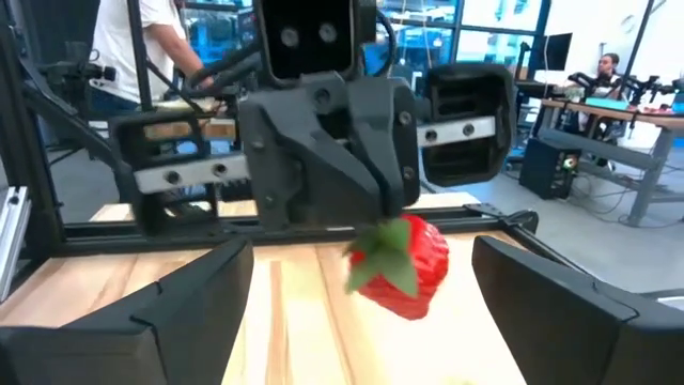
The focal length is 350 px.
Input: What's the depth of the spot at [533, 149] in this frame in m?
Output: 3.38
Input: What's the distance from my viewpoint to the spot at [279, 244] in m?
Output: 0.55
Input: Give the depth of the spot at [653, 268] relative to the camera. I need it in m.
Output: 2.18
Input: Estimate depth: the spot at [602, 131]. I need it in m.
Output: 3.38
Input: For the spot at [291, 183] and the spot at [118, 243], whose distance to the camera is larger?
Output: spot at [118, 243]
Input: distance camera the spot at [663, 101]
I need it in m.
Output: 3.30
